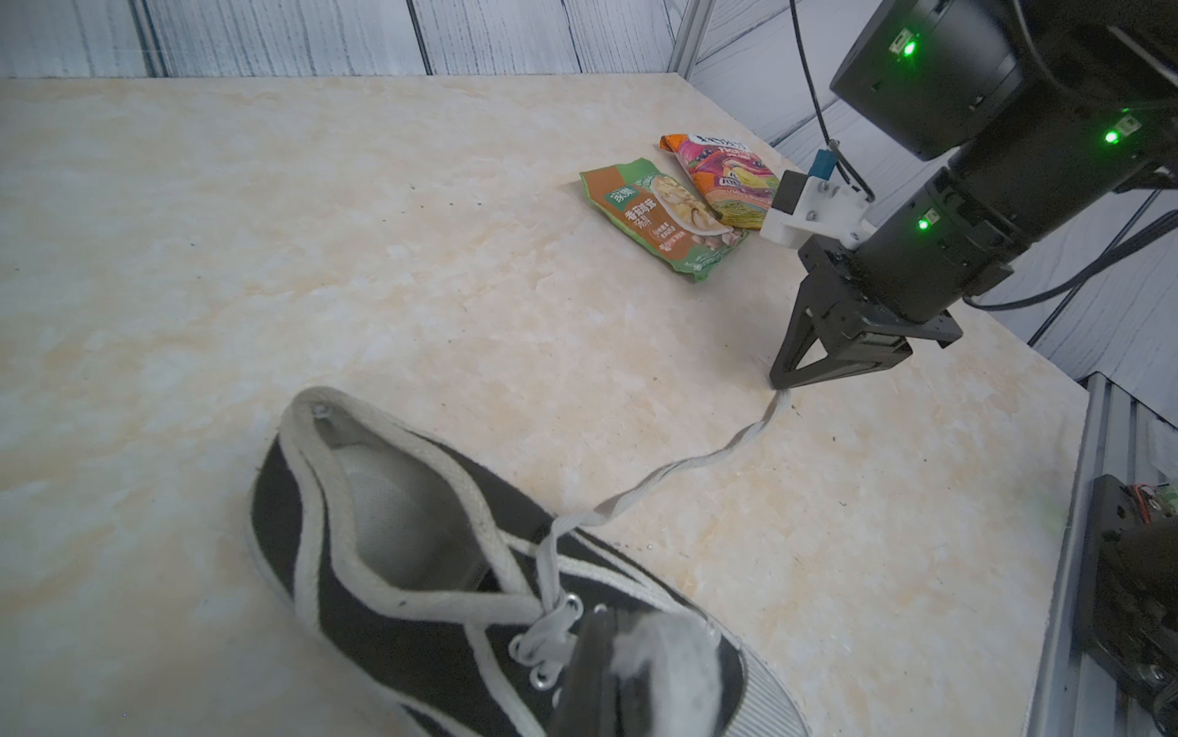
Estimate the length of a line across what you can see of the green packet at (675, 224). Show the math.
Real size: about 14.2 cm
Edge pixels: (599, 169), (722, 259)
Size in the image = sqrt((722 - 599)^2 + (259 - 169)^2) = 152 px
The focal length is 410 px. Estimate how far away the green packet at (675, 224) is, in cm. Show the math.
Depth = focal length * real size / size in the image = 410 * 14.2 / 152 = 38.3 cm
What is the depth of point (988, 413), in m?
0.389
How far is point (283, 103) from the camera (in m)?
0.337
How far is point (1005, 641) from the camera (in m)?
0.254
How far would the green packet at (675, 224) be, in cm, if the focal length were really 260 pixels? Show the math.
Depth = focal length * real size / size in the image = 260 * 14.2 / 152 = 24.3 cm
